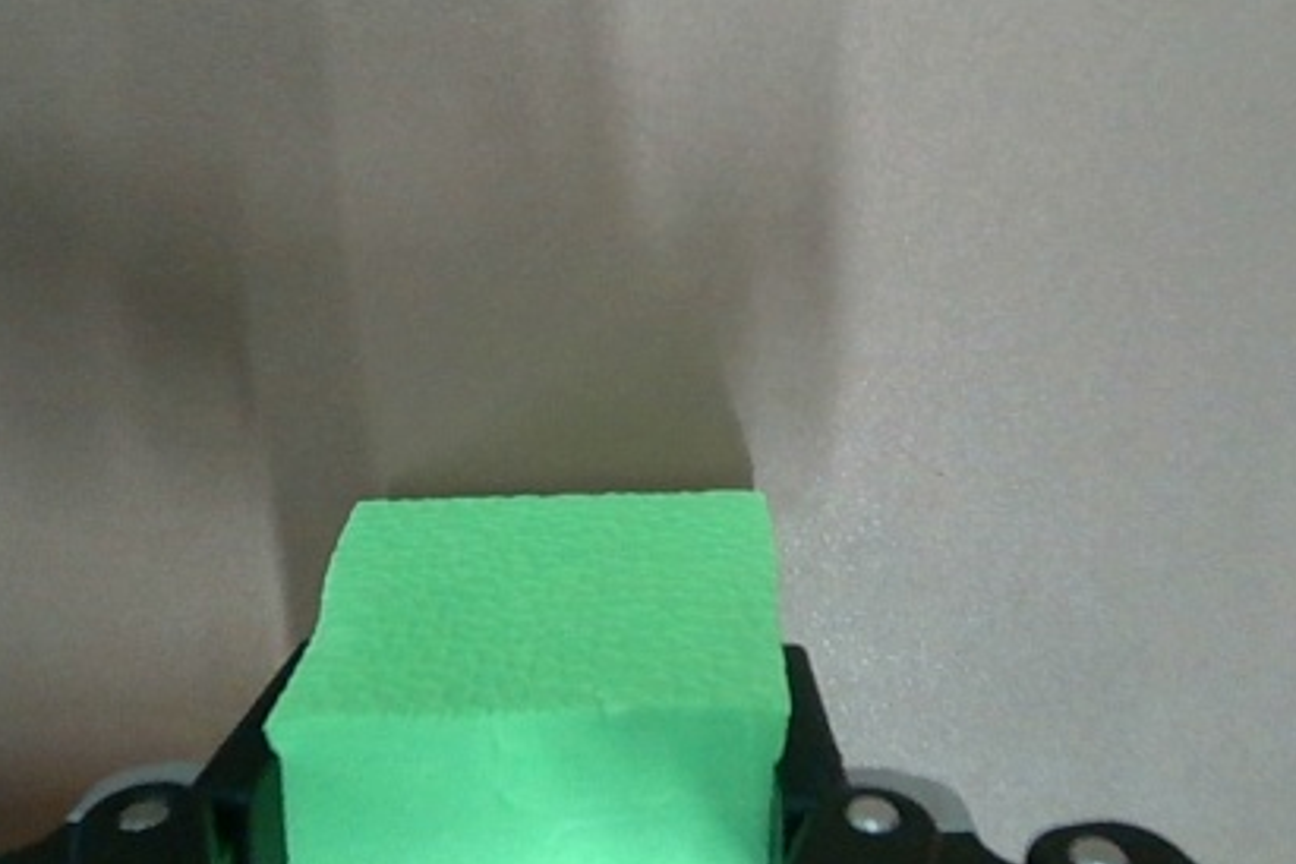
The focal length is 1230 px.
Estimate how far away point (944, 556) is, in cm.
18.6
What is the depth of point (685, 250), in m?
0.176
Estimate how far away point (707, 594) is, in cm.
14.7
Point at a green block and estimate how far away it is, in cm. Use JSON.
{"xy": [525, 736], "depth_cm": 12.4}
